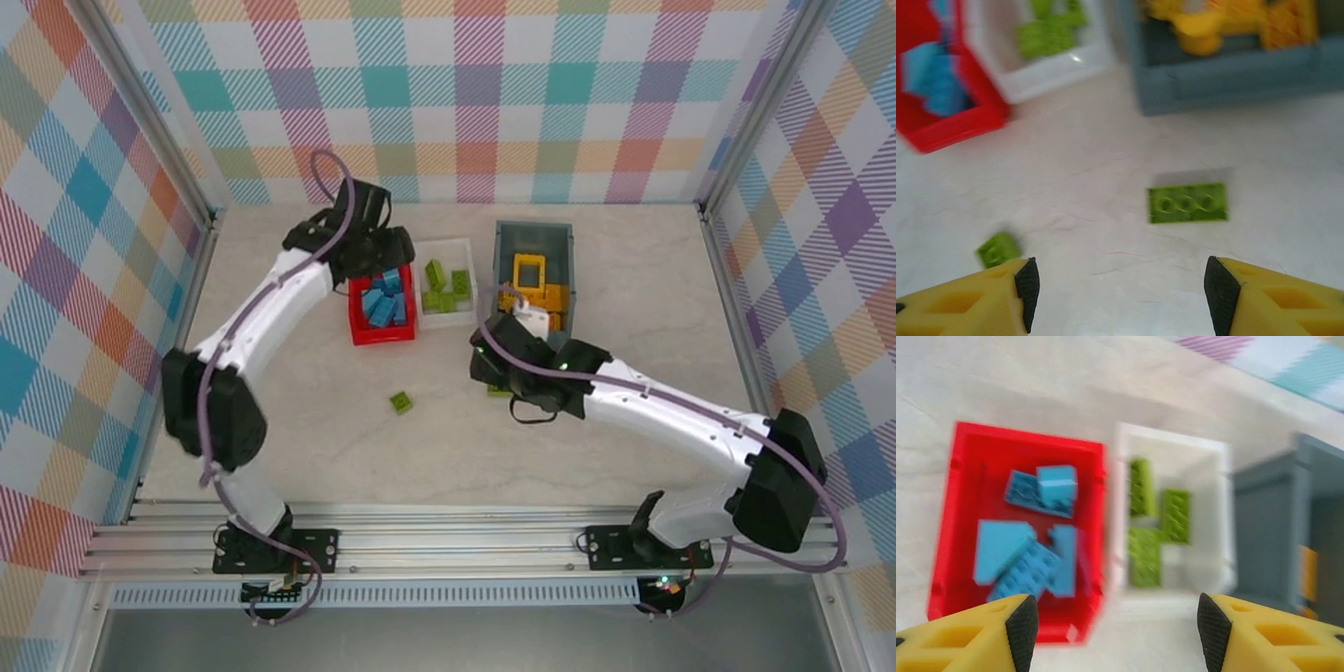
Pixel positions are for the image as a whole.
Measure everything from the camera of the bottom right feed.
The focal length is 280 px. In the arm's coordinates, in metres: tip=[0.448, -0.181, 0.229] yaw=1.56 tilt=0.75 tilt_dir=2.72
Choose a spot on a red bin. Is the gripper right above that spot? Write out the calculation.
Red bin: at (1029, 434)
Spot straight below the gripper: (1052, 582)
Offset right in the image ≈ -0.029 m
Offset up in the image ≈ 0.119 m
Image right, in the arm's axes = (cos(yaw), sin(yaw)) = (cos(1.56), sin(1.56)) = (0.011, 1.000)
Image up, in the arm's axes = (-sin(yaw), cos(yaw)) = (-1.000, 0.011)
Move = offset right × image right + offset up × image up = -0.029 × (0.011, 1.000) + 0.119 × (-1.000, 0.011) = (-0.119, -0.028) m
Target = tip + move = (0.448, -0.181) + (-0.119, -0.028) = (0.329, -0.209) m
Length of the move = √((-0.119)² + (-0.028)²) = 0.122 m
Lined up (within 0.02 m)? 0.122 ≥ 0.02, so no
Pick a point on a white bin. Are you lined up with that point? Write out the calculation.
White bin: at (1172, 437)
Spot straight below the gripper: (1052, 582)
Offset right in the image ≈ 0.103 m
Offset up in the image ≈ 0.134 m
Image right, in the arm's axes = (cos(yaw), sin(yaw)) = (cos(1.56), sin(1.56)) = (0.011, 1.000)
Image up, in the arm's axes = (-sin(yaw), cos(yaw)) = (-1.000, 0.011)
Move = offset right × image right + offset up × image up = 0.103 × (0.011, 1.000) + 0.134 × (-1.000, 0.011) = (-0.133, 0.104) m
Target = tip + move = (0.448, -0.181) + (-0.133, 0.104) = (0.315, -0.077) m
Length of the move = √((-0.133)² + 0.104²) = 0.169 m
Lined up (within 0.02 m)? 0.169 ≥ 0.02, so no
